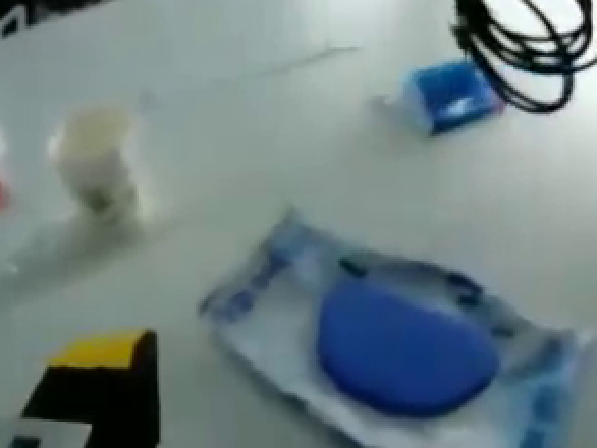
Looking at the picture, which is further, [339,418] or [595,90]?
[595,90]

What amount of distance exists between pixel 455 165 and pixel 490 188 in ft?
0.13

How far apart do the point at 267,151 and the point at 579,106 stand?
36.6 centimetres

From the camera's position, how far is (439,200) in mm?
326

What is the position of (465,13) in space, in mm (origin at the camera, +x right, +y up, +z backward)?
(86, 111, -197)

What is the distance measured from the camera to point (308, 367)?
225mm

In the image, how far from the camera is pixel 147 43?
24.34 inches

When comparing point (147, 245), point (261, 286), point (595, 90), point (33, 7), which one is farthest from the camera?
point (33, 7)

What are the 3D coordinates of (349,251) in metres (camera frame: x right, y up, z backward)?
(0.032, -0.018, -0.275)

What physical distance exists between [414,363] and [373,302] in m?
0.05

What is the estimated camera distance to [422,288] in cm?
25.9

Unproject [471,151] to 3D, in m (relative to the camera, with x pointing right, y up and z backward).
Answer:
(0.158, 0.065, -0.369)

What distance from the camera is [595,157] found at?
1.147 feet

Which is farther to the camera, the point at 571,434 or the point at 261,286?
the point at 261,286

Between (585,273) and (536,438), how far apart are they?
0.14 metres

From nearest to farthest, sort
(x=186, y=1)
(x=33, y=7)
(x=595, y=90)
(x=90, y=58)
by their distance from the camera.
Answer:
(x=595, y=90) < (x=90, y=58) < (x=186, y=1) < (x=33, y=7)

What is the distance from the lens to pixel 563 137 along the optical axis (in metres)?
0.38

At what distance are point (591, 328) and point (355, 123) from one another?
28.7 centimetres

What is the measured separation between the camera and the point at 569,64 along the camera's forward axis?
0.687 feet

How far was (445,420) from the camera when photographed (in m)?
0.20

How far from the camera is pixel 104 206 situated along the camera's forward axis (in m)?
0.29

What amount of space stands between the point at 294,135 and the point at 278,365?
0.24 metres

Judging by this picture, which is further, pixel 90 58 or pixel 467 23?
pixel 90 58
